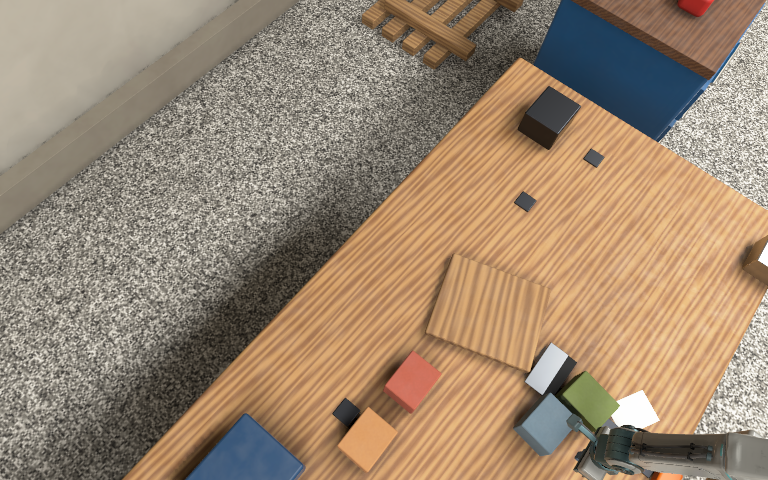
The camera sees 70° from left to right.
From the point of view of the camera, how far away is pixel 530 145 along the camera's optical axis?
1688 millimetres

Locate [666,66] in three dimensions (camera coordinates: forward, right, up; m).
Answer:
(1.962, 1.013, 0.622)

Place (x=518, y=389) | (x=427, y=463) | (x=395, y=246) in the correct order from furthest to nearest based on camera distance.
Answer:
(x=395, y=246) > (x=518, y=389) > (x=427, y=463)

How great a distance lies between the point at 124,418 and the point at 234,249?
2.573ft

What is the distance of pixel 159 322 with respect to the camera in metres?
2.24

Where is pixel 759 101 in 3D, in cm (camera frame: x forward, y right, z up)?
(294.7, 202.2, 74.6)

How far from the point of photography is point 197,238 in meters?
2.41

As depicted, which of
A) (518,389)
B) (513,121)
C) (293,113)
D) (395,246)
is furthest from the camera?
(293,113)

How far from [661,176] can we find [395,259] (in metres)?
0.87

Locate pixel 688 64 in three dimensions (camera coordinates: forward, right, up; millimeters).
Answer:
(1893, 1053, 607)

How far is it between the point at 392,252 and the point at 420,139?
1.32m

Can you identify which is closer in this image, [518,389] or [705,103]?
[518,389]

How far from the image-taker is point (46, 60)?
2259 millimetres

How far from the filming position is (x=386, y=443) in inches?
48.33

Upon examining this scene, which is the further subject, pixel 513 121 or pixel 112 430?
pixel 112 430

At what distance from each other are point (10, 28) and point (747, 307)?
2.66 meters

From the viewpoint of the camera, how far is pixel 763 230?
5.291 feet

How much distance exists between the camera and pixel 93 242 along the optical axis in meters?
2.37

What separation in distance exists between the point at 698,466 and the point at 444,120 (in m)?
2.13

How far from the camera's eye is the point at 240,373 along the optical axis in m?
1.34

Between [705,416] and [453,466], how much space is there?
4.873 ft

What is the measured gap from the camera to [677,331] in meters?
1.46

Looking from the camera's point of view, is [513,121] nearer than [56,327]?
Yes
